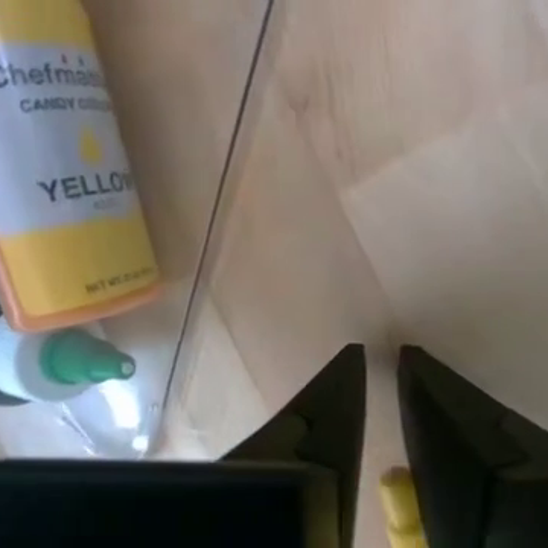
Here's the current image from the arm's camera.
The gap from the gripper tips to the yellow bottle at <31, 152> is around 0.080m.
